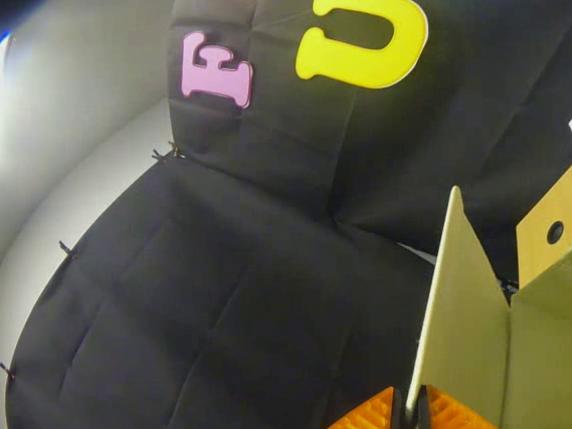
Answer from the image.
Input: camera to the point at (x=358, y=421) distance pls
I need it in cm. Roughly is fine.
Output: The point at (x=358, y=421) sits about 10 cm away.
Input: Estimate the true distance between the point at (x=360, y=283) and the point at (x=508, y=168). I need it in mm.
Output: roughly 541 mm
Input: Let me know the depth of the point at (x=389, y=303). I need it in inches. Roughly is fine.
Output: The camera is 34 in from the point at (x=389, y=303).
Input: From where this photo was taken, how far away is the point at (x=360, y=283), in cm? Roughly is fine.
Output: Estimated at 90 cm.
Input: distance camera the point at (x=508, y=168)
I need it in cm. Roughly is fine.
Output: Estimated at 66 cm.
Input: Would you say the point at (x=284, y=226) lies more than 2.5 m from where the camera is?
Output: no
